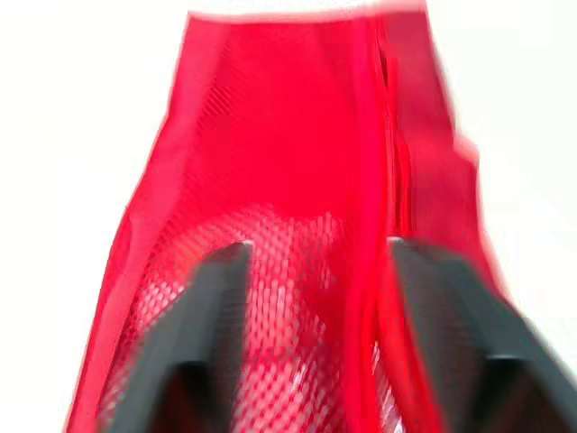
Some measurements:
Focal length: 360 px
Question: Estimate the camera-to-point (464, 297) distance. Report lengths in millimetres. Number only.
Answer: 67

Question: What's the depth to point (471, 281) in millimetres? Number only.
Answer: 70

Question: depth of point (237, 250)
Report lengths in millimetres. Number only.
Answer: 88

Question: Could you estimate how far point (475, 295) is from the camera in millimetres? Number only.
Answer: 68

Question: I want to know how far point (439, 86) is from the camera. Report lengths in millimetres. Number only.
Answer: 225

